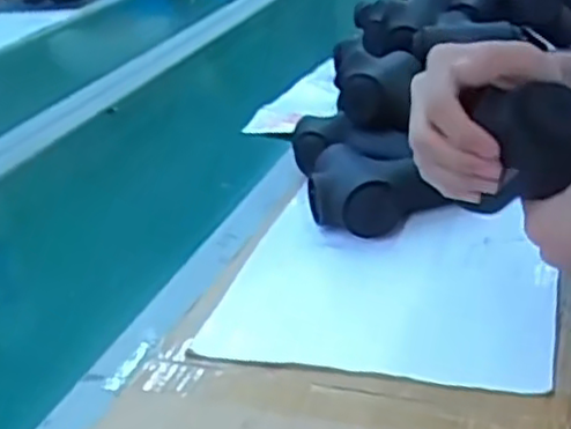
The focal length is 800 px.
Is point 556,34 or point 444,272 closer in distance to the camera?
point 444,272

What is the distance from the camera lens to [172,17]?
1877mm

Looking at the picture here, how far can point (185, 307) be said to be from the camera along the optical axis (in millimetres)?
600

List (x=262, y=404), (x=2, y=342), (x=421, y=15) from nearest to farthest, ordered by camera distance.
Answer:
(x=262, y=404) → (x=421, y=15) → (x=2, y=342)

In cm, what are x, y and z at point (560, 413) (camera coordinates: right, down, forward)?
(15.2, 11.0, 43.9)

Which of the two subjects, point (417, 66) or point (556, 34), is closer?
point (417, 66)

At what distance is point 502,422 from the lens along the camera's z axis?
0.439 meters

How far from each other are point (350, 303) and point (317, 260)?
0.148 feet

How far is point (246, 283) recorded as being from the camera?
0.651 metres

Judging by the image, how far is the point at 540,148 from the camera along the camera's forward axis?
0.466 metres

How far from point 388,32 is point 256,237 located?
1.037ft

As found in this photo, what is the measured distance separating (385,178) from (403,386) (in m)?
0.200

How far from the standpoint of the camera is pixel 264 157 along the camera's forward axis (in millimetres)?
1636

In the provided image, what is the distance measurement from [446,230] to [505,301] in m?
0.073

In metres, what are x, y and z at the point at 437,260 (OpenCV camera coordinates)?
(0.120, 0.036, 0.624)

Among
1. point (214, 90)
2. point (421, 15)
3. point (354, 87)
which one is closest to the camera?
point (354, 87)

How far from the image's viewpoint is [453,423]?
0.445 meters

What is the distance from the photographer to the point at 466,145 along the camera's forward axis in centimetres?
47.3

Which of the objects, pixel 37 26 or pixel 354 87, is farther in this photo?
pixel 37 26

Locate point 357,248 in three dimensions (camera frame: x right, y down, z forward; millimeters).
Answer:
(58, 27, 638)

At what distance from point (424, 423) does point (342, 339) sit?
0.704 feet

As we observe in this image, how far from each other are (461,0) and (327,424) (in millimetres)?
605

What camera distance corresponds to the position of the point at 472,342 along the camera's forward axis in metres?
0.640
